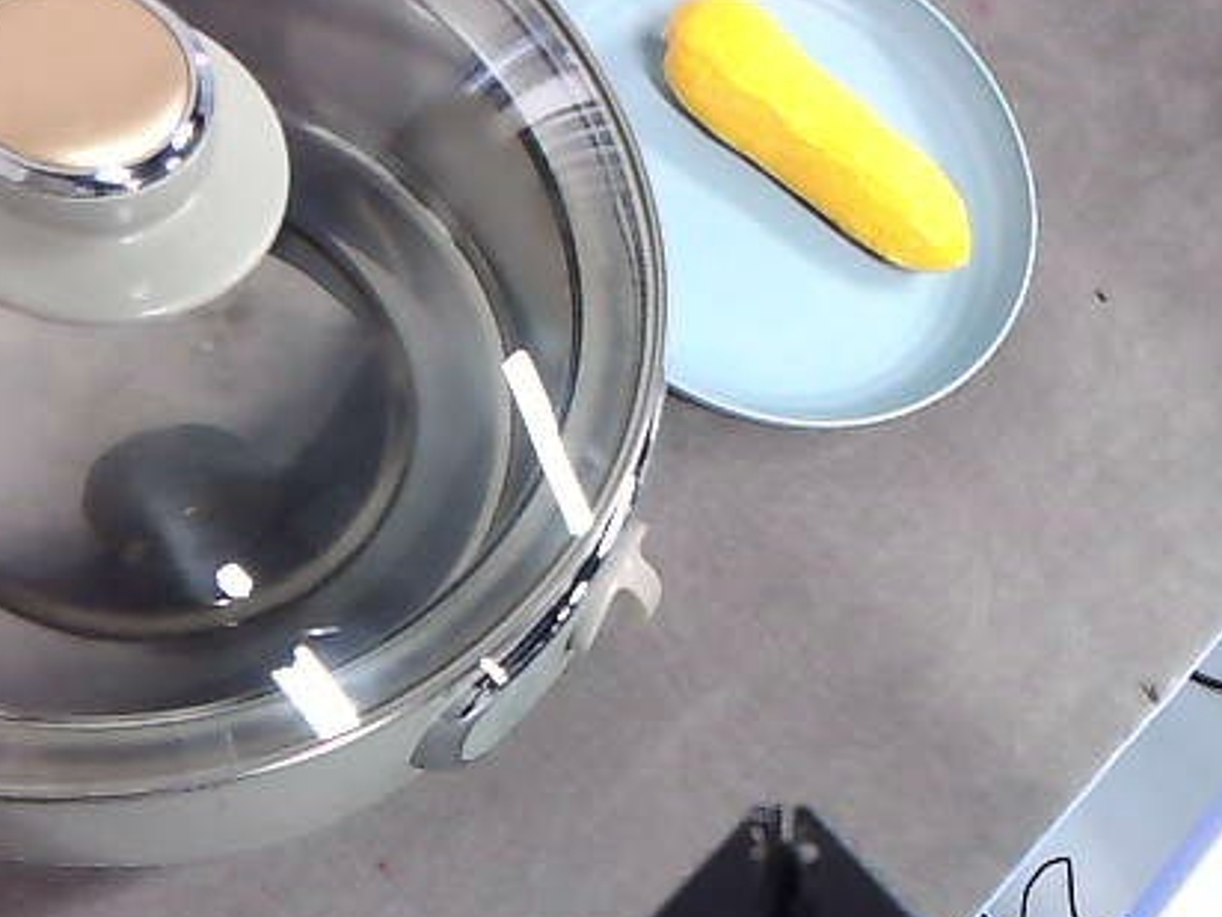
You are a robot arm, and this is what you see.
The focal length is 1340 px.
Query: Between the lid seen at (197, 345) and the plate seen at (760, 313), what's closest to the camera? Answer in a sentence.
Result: Of the two, the lid seen at (197, 345) and the plate seen at (760, 313), the one nearest the camera is the lid.
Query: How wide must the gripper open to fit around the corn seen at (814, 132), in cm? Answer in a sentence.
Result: Side to side, the width of the corn seen at (814, 132) is about 4.2 cm.
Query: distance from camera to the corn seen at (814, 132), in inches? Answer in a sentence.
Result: The camera sees the corn seen at (814, 132) at a depth of 18.5 in.
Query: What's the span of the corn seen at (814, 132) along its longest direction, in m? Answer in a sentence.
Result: The physical length of the corn seen at (814, 132) comes to roughly 0.134 m.
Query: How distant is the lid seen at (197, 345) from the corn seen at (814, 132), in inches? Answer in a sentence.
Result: The 3D distance between the corn seen at (814, 132) and the lid seen at (197, 345) comes to 8.7 in.
